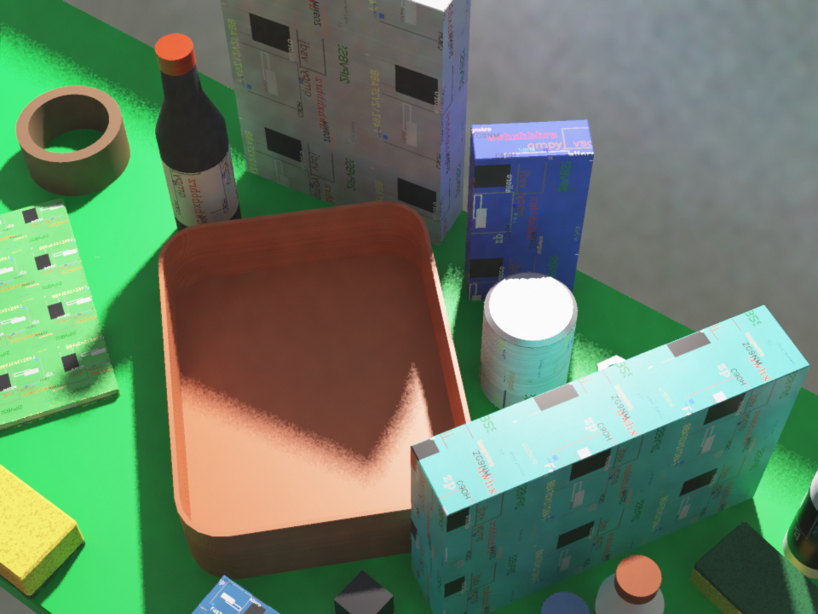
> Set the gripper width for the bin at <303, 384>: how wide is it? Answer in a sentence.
The bin at <303, 384> has a width of 23.2 centimetres.
